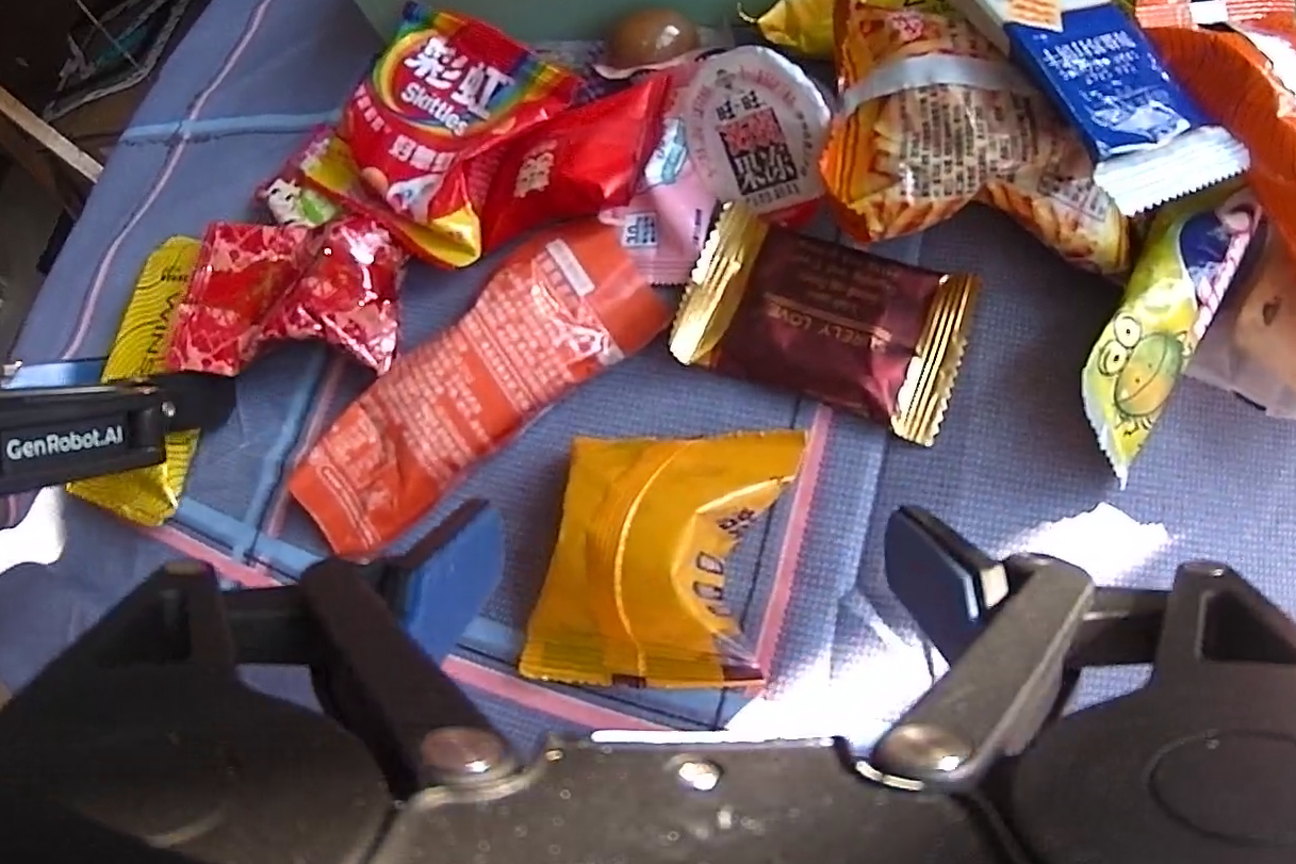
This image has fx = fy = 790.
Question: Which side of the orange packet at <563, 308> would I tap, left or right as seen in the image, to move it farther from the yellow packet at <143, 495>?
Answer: Left

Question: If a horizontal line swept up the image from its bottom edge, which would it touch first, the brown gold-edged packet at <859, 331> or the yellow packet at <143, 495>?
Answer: The yellow packet

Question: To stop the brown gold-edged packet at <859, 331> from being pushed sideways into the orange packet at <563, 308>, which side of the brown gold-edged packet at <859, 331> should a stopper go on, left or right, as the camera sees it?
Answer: Left

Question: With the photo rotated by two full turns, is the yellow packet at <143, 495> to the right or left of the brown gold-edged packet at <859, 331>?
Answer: Left

